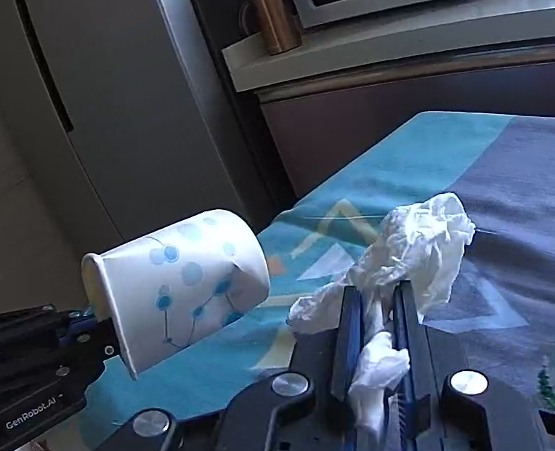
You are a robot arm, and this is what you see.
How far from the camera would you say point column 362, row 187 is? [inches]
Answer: 15.8 in.
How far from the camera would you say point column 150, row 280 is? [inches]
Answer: 6.7 in.
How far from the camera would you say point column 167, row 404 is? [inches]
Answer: 10.7 in.
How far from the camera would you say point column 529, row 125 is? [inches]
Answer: 14.8 in.
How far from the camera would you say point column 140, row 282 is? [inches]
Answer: 6.7 in.
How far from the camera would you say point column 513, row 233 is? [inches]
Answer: 10.4 in.
